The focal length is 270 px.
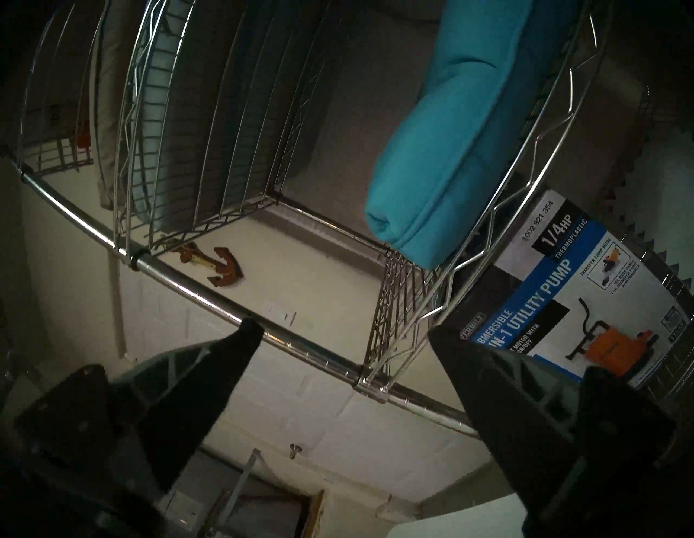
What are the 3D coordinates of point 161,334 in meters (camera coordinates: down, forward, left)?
(0.338, 1.228, 0.924)

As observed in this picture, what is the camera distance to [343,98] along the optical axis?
689 millimetres

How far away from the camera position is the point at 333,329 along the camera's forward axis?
927mm

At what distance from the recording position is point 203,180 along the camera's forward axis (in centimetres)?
41.4

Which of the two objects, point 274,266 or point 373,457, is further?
point 373,457

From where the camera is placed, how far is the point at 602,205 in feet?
1.847

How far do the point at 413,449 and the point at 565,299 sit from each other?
4.055ft

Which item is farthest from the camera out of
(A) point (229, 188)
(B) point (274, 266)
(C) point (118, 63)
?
(B) point (274, 266)

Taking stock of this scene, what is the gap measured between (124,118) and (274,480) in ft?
6.493

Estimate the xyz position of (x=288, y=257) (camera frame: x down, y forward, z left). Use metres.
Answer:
(-0.031, 0.849, 0.183)

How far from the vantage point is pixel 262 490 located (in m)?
1.382

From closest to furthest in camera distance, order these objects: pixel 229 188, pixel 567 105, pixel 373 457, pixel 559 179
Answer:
pixel 567 105 → pixel 229 188 → pixel 559 179 → pixel 373 457

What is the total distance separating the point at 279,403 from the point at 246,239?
830 millimetres

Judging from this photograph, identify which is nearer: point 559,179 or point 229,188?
point 229,188

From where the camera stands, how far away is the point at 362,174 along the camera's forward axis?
76.3 centimetres

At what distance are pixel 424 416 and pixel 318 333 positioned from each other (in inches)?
26.78

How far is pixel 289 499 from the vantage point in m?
1.408

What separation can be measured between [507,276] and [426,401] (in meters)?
0.172

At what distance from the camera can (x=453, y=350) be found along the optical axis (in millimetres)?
92

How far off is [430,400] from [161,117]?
472mm

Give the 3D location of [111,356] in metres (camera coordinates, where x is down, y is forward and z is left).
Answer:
(0.568, 1.416, 1.475)

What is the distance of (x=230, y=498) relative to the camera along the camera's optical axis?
3.920 feet

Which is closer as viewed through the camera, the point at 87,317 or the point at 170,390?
the point at 170,390
